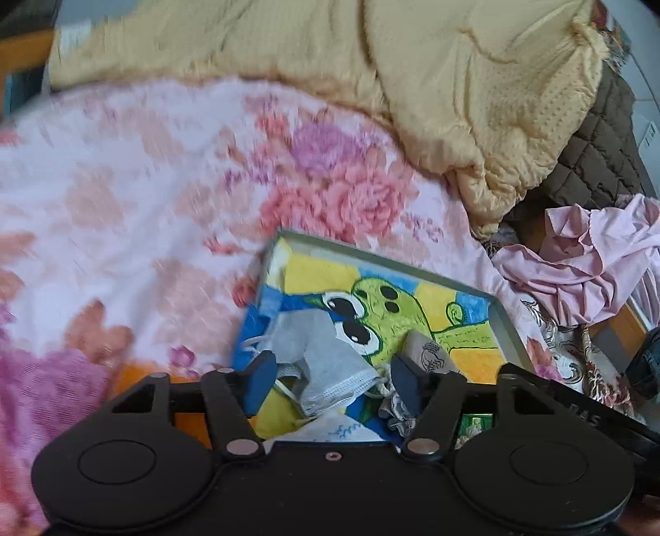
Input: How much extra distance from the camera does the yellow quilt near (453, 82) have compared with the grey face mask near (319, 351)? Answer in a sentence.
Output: From the viewpoint, the yellow quilt near (453, 82) is farther than the grey face mask near (319, 351) by approximately 39.8 centimetres.
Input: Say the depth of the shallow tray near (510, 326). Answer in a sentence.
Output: From the viewpoint of this photo, the shallow tray near (510, 326) is 40.7 centimetres away.
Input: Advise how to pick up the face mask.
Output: Pinch it gently by a fold of the fabric and lift slowly in case its ear loops catch on the items beside it.
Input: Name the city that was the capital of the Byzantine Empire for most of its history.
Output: Constantinople
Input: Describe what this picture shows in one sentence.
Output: A black gripper is held over a bed with floral fabric, where a cartoon-printed tray holds a face mask and other small items near a rumpled yellow quilt.
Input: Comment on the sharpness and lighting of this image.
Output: The lighting is soft and even, and the image is slightly soft but clear enough to make out the main objects.
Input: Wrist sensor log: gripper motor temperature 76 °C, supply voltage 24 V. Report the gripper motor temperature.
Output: 76 °C
